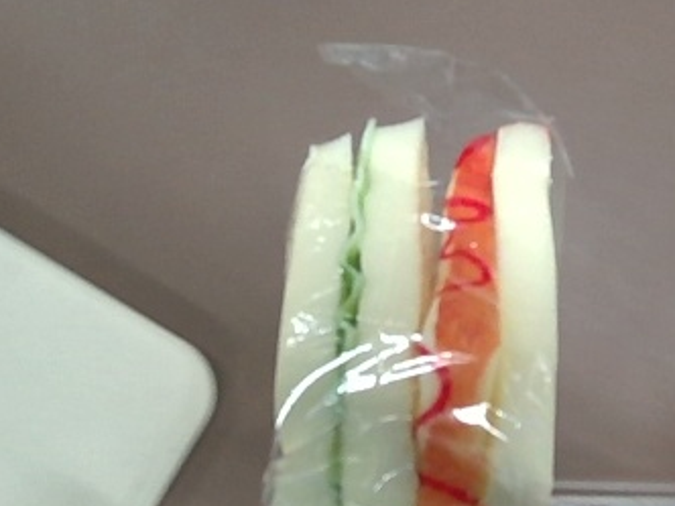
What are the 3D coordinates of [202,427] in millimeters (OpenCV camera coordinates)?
(-79, 105, 486)

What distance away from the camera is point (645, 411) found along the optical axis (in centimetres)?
44.9

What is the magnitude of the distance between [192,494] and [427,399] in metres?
0.40

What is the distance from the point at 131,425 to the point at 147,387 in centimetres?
2.5

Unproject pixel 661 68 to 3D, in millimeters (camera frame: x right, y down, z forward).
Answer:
(196, -113, 453)

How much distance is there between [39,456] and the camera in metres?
0.50

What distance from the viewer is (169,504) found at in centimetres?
48.9

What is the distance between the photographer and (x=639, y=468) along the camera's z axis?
44.8 centimetres

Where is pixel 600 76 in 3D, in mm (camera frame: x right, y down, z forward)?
(159, -107, 459)

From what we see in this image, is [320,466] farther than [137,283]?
No

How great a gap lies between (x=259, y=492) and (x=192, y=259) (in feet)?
0.48

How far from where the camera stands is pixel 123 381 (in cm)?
49.2

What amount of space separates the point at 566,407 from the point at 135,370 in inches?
10.23

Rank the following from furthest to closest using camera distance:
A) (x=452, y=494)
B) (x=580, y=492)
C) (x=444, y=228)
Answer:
1. (x=580, y=492)
2. (x=444, y=228)
3. (x=452, y=494)

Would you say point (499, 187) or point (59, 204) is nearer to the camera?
point (499, 187)

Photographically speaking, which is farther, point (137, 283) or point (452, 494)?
point (137, 283)

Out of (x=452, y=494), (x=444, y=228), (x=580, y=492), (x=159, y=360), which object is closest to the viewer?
(x=452, y=494)

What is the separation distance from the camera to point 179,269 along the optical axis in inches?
19.36

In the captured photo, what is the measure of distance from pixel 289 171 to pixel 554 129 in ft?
0.53

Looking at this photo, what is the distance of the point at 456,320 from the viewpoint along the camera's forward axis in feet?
0.41

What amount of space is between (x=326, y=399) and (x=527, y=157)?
56mm

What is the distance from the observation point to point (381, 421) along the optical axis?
0.12m

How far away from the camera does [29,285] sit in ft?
1.64
